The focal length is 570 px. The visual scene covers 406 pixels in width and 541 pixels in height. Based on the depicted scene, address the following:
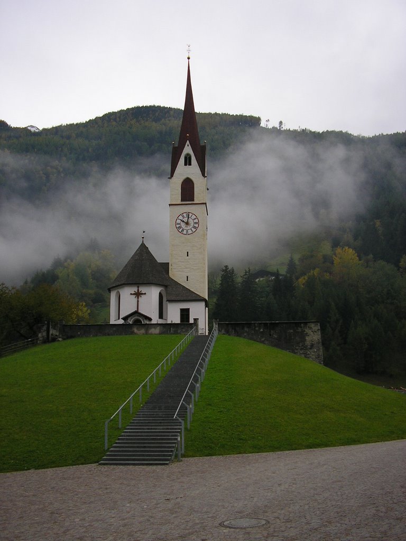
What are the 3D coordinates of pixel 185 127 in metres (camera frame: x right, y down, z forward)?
(-1.59, -13.19, 52.34)

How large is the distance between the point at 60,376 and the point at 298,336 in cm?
1890

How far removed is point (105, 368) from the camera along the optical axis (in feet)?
88.2

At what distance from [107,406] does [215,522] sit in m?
12.6

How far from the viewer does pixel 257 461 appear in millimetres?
15148

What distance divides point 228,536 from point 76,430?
11.2m

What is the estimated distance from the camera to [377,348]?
6259 cm

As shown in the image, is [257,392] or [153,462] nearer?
[153,462]

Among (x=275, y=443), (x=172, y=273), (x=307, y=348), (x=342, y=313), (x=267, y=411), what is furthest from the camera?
(x=342, y=313)

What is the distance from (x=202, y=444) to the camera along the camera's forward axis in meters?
17.2

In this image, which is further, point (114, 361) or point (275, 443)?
point (114, 361)

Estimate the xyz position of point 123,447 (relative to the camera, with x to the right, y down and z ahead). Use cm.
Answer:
(-235, 528, 1688)

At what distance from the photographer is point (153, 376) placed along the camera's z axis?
25.0m

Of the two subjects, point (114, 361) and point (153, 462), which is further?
point (114, 361)

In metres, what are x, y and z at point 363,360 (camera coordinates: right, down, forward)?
(17.80, 9.91, 62.72)

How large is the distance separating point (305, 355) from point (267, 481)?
90.7ft

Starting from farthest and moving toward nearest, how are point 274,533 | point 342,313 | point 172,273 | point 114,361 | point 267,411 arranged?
1. point 342,313
2. point 172,273
3. point 114,361
4. point 267,411
5. point 274,533

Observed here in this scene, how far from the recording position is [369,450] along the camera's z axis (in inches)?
619

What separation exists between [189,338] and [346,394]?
12380mm

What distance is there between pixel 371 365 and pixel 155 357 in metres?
40.3

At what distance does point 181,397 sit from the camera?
855 inches

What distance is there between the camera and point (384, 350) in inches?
2494

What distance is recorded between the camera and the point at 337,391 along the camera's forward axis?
2478 centimetres
